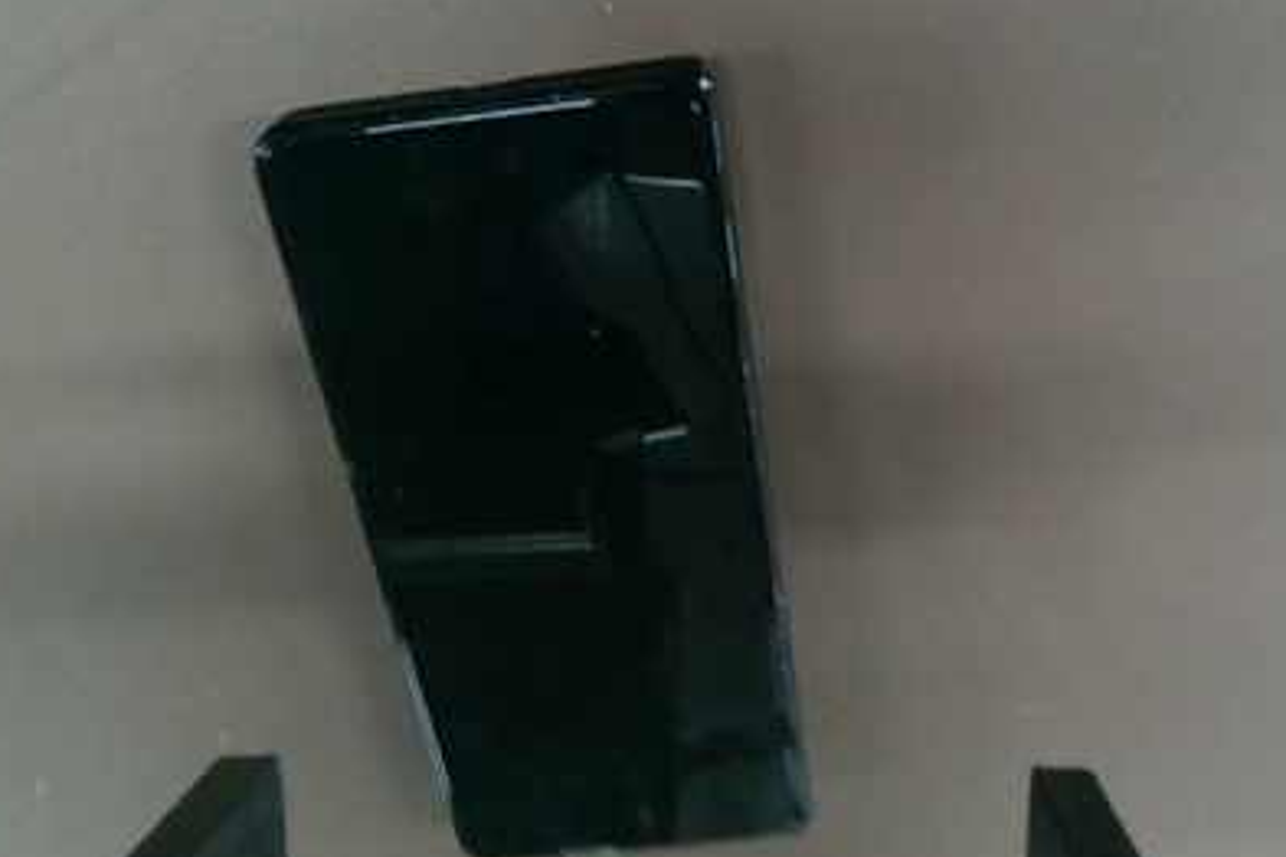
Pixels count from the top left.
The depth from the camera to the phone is 20.4 cm.
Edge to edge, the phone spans 7.1 cm.
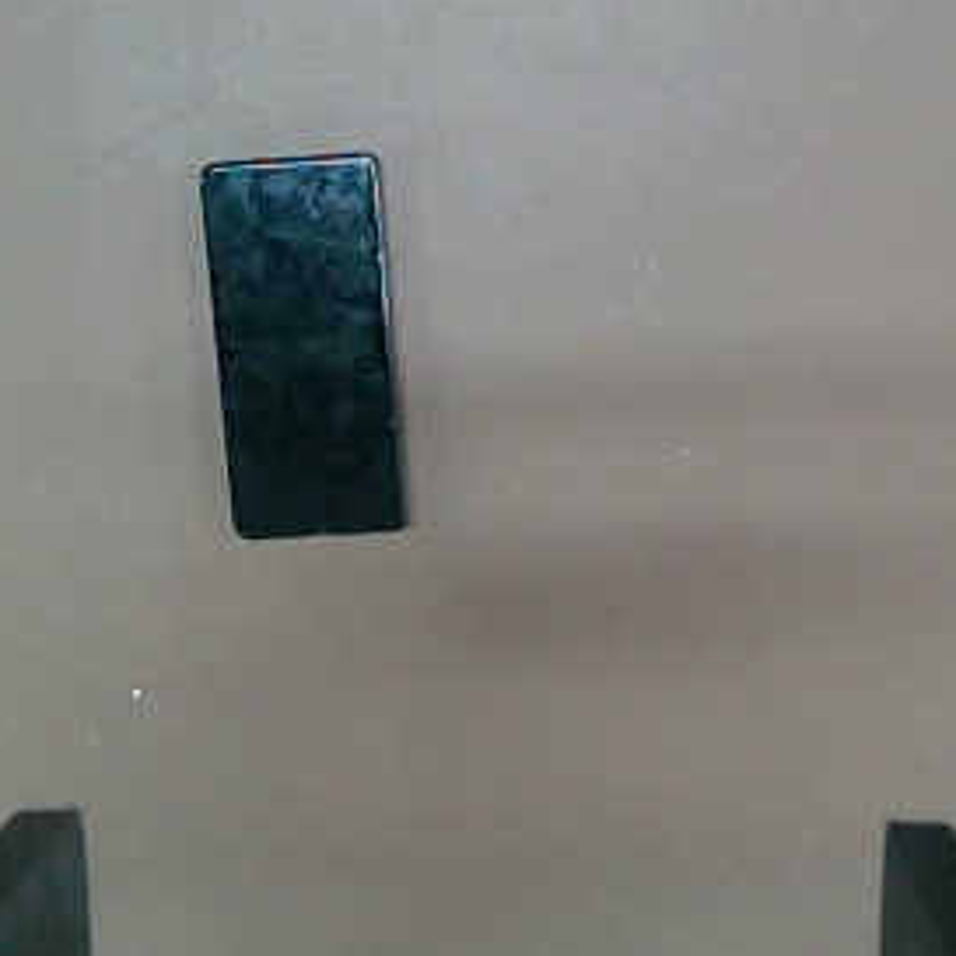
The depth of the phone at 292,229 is 55.7 cm.
